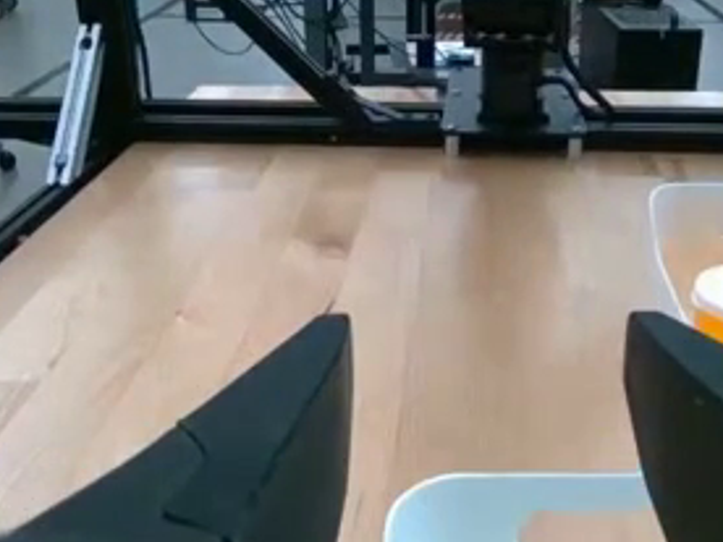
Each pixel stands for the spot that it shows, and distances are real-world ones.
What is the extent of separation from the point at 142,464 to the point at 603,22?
232.6 cm

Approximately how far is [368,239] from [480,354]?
0.159m

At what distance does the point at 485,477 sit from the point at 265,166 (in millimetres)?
502

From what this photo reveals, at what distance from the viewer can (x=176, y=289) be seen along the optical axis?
1.775 ft

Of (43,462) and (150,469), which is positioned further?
(43,462)

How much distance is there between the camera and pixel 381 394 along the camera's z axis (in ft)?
1.437

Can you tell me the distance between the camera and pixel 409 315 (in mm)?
505

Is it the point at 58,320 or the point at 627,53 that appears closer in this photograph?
the point at 58,320

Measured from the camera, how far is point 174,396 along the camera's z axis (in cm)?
44.3

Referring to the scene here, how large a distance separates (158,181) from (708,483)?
648mm

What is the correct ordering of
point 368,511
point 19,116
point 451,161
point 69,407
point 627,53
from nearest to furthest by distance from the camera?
1. point 368,511
2. point 69,407
3. point 451,161
4. point 19,116
5. point 627,53

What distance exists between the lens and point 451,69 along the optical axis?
0.860 metres

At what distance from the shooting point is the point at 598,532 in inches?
13.73

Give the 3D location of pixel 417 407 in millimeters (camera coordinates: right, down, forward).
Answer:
(29, 66, 426)

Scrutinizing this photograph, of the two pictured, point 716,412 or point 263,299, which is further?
point 263,299

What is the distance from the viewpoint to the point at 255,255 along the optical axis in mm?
577

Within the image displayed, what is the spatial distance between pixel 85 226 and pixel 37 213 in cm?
4.7

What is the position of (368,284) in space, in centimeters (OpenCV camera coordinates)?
(0.5, 0.7, 53.9)

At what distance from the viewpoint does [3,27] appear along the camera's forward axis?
4.414 m

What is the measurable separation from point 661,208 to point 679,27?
203.2 centimetres

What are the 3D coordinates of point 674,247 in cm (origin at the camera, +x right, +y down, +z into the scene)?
(17.2, -1.3, 45.8)

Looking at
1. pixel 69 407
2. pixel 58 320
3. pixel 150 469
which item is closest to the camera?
pixel 150 469

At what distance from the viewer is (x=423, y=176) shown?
0.692 m
